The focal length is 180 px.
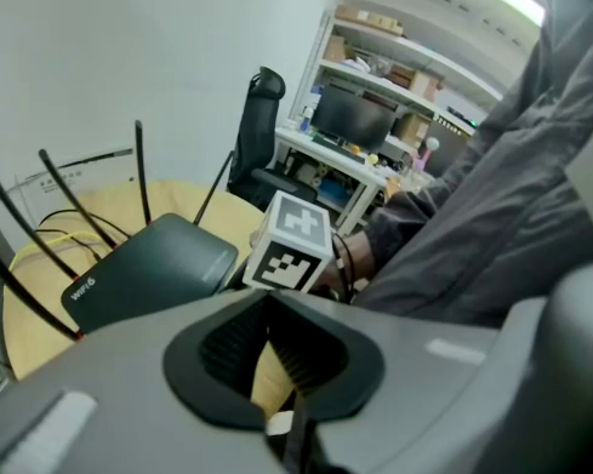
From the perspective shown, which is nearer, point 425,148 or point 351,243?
point 351,243

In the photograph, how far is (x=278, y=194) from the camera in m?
0.187

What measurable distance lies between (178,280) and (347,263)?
0.751 feet

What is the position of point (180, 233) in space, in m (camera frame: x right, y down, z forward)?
(-0.205, -0.001, 0.286)

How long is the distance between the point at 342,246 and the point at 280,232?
93 mm

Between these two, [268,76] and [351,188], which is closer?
[268,76]

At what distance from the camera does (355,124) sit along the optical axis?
128.2 centimetres

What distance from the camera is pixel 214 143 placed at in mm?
618

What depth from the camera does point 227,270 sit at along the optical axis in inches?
11.14

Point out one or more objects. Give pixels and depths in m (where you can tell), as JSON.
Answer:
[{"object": "router", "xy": [147, 269], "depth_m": 0.216}, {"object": "table", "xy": [29, 341]}]

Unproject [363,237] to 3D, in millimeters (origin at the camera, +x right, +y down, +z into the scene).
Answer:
(81, 1, 224)

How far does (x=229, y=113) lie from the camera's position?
1.957 feet

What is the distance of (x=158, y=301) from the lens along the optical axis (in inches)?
7.82

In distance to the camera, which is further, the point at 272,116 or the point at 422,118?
the point at 422,118

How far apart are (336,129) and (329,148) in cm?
20.8

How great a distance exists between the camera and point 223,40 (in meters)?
0.355

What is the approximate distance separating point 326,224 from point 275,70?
1.137 meters

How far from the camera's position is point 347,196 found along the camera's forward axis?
2.104 metres
